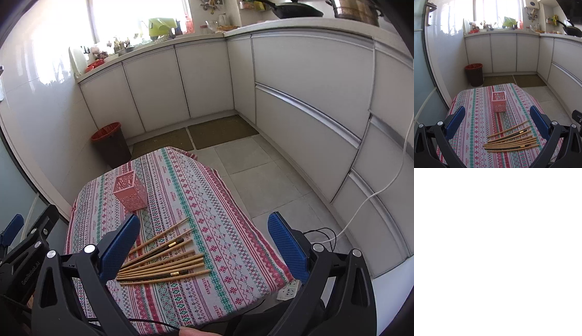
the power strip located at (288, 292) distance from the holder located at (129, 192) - 62.0 cm
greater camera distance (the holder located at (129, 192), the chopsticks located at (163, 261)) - The holder
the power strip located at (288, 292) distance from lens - 37.3 cm
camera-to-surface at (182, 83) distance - 109.8 cm
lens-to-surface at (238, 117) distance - 135.8 cm
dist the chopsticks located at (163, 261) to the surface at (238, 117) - 130.3 cm
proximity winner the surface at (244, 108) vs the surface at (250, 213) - The surface at (250, 213)
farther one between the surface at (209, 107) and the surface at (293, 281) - The surface at (209, 107)
